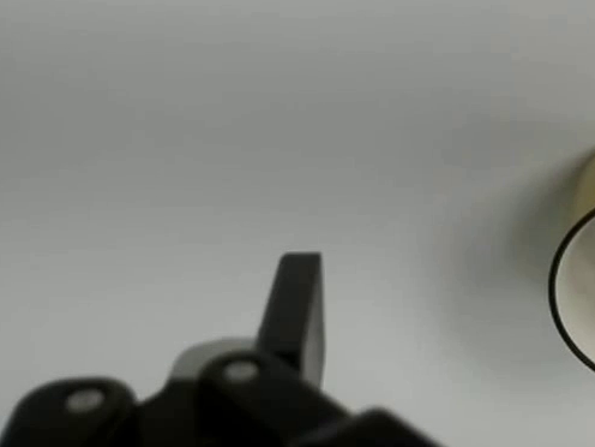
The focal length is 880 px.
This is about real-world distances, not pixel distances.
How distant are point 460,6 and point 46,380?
0.37 meters

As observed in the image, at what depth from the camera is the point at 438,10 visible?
1.333 feet

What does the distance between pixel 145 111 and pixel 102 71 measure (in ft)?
0.10

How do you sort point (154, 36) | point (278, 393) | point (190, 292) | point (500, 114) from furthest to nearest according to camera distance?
point (190, 292)
point (154, 36)
point (500, 114)
point (278, 393)

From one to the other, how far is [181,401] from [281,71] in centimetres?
34.3

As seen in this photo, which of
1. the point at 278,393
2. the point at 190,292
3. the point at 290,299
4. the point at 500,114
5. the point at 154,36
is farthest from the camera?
the point at 190,292

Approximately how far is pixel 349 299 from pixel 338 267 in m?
0.02

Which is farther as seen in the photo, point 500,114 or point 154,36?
point 154,36

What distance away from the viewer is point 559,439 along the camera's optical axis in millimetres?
496

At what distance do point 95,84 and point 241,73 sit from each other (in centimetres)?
8.5

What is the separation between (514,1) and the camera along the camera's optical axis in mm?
393

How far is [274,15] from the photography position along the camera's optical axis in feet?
1.43

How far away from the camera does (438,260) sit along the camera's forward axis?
0.47 metres

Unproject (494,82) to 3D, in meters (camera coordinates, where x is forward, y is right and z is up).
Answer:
(0.414, 0.095, 0.068)

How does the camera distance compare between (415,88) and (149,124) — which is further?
(149,124)

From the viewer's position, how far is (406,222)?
465mm

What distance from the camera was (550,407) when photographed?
0.49m

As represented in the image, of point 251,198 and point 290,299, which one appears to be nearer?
point 290,299

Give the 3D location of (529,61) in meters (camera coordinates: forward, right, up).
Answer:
(0.404, 0.110, 0.076)

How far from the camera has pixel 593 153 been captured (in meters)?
0.41

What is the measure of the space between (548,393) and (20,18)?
0.35 m

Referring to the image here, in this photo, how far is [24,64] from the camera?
0.49m

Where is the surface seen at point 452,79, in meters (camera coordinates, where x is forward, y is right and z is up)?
(0.420, 0.076, 0.070)
